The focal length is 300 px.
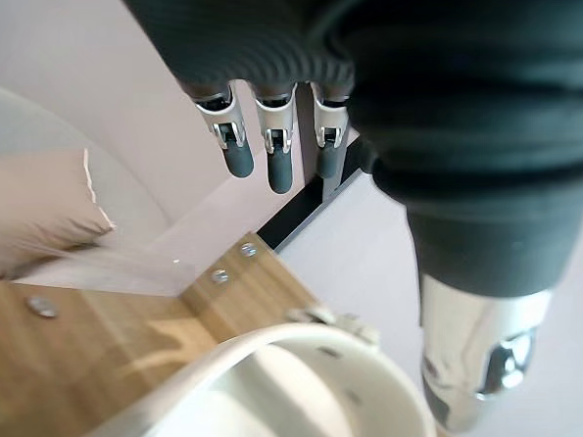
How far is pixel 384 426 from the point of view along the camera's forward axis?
0.513 feet

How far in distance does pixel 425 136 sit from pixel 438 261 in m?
0.028

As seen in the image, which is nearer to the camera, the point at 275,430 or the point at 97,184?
the point at 275,430

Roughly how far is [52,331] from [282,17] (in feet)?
0.422

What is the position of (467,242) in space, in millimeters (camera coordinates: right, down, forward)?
(36, 5, 60)

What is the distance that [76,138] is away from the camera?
0.946m

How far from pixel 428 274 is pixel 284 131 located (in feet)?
0.315

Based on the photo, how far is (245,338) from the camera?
0.459 feet

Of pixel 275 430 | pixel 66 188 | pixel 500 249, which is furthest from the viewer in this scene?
pixel 66 188

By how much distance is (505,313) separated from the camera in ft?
0.212

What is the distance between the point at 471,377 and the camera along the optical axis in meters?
0.083

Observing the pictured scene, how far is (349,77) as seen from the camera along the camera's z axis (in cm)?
6.8

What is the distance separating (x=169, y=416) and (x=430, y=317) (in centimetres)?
10.0

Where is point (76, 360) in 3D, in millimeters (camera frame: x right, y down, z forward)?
(-77, 51, 107)

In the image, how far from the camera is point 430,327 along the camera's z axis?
0.266ft

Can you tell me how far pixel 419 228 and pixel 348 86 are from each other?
0.140ft

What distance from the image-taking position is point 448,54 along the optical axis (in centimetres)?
4.5

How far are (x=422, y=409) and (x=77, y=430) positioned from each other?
5.96 inches

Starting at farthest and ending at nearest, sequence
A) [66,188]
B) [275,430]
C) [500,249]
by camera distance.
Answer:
[66,188]
[275,430]
[500,249]

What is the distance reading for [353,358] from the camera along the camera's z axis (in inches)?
6.03

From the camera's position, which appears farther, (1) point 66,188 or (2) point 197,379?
(1) point 66,188

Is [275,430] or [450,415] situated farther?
[275,430]

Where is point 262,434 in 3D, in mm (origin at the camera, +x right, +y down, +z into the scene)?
(-15, 113, 153)
